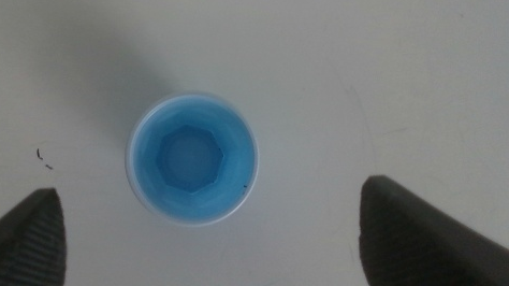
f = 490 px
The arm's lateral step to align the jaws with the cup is 1.0 cm left.
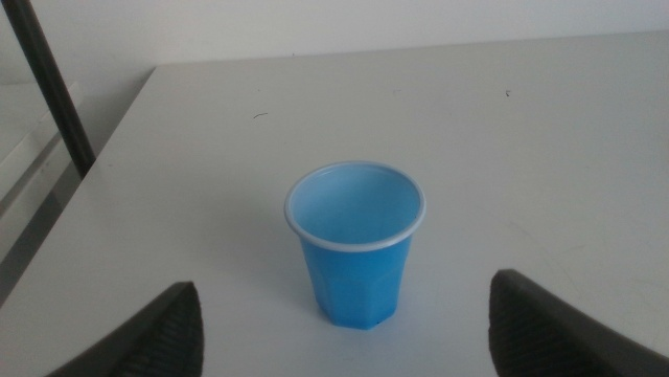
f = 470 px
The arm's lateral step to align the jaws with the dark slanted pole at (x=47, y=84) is 24.6 cm left.
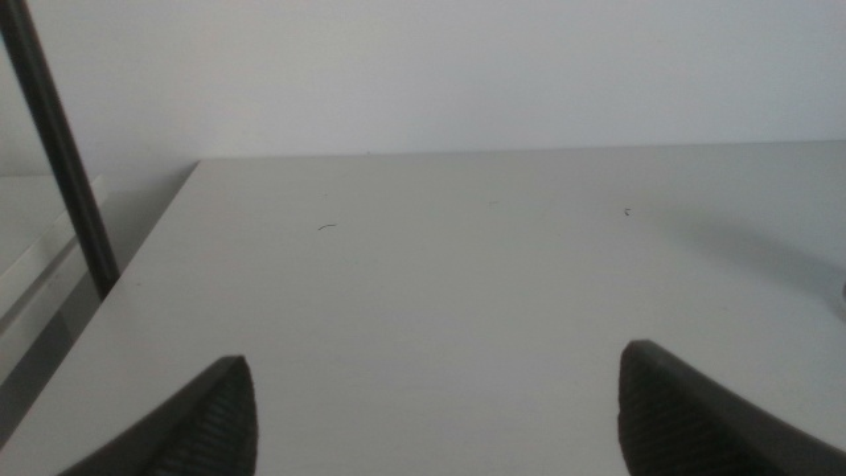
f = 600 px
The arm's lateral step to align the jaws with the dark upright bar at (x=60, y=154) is 24.8 cm left.
